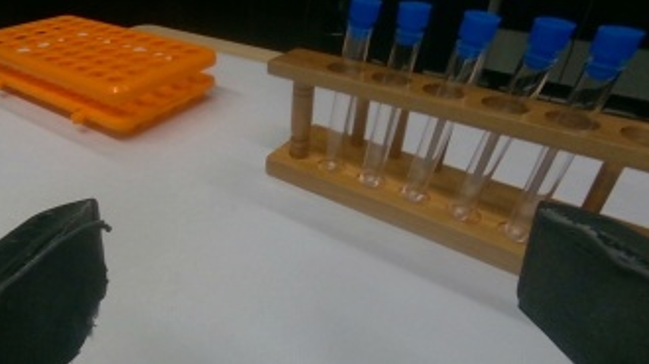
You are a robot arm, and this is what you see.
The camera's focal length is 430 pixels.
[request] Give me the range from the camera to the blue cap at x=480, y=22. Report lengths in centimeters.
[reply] 20 centimeters, roughly.
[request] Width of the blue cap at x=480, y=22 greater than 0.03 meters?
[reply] No
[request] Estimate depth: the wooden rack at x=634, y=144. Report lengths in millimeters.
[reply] About 183 millimeters from the camera.
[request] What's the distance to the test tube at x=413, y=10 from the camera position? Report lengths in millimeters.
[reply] Close to 217 millimeters.
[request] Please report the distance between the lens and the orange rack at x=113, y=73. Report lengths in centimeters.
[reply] Close to 35 centimeters.
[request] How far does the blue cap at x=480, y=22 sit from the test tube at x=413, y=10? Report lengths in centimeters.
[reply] Around 3 centimeters, point to point.
